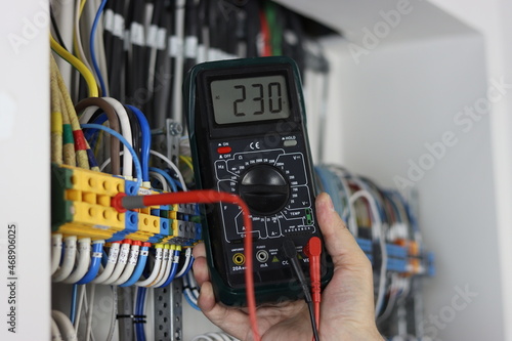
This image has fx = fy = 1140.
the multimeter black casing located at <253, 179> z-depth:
95 cm
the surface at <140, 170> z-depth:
93 cm
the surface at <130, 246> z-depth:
94 cm
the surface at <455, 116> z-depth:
140 cm
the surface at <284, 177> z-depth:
96 cm
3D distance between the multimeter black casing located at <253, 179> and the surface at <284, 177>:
3 cm
